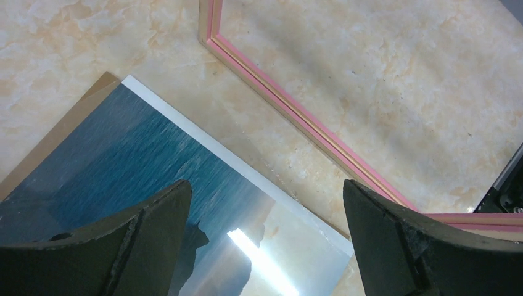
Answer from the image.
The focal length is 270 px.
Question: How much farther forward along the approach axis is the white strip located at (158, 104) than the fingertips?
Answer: 0.197 meters

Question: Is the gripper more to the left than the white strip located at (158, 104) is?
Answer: no

